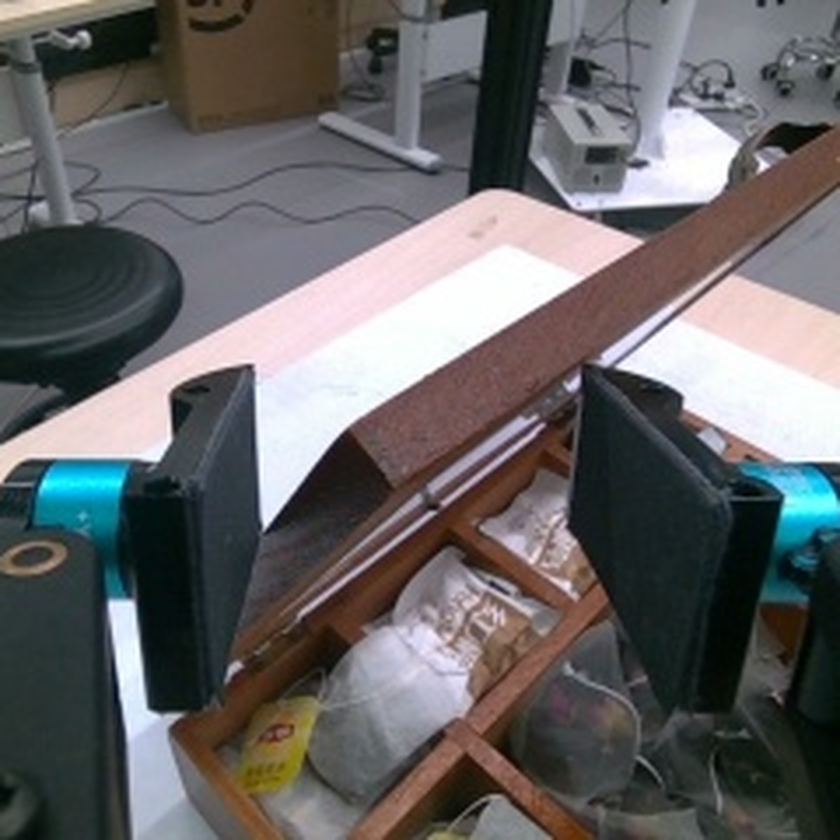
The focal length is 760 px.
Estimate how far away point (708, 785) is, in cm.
24.4
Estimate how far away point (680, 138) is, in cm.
218.6
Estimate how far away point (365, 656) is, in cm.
24.9
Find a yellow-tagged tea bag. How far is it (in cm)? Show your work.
Pixel: (274, 743)
Edge pixels: (260, 792), (289, 698)
Span in pixels = sqrt((289 - 260)^2 + (792 - 698)^2) = 98 px
True span: about 2.9 cm
Distance from the camera = focal length * true span / span in pixels = 760 * 2.9 / 98 = 22.5 cm
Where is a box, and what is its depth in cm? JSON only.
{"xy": [250, 50], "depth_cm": 233.2}
